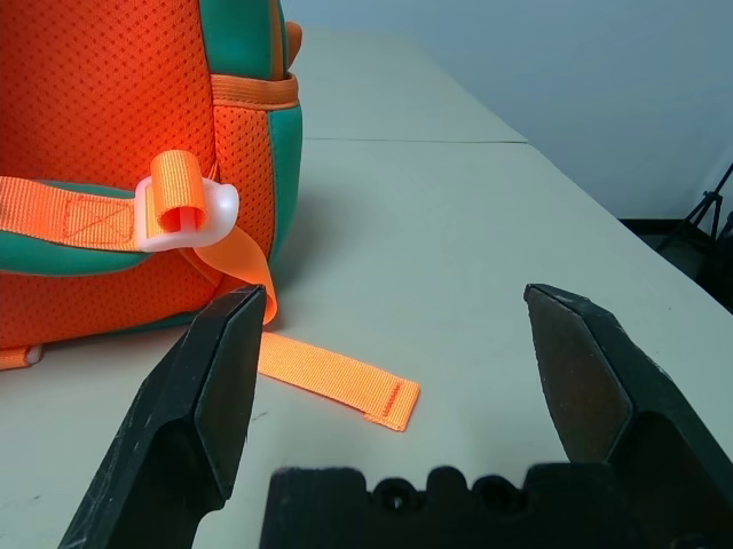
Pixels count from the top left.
Prompt: Tell me the distance from the camera to point [691, 478]. Use millimetres. Format: JSON
Response: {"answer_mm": 68}

Prompt: Give me the range from the camera to point [692, 392]. Use millimetres. Format: JSON
Response: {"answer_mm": 228}

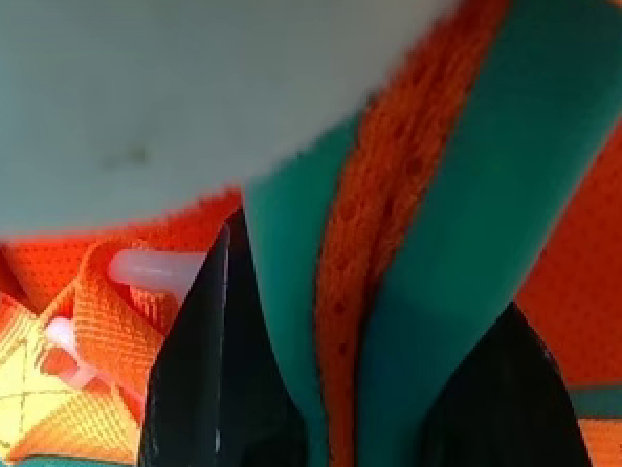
Prompt: Tell me the distance from the camera to point [545, 153]. Use millimetres. Format: JSON
Response: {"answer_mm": 69}

Prompt: Give me the range from the camera to point [493, 82]. Use millimetres. Format: JSON
Response: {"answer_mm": 66}

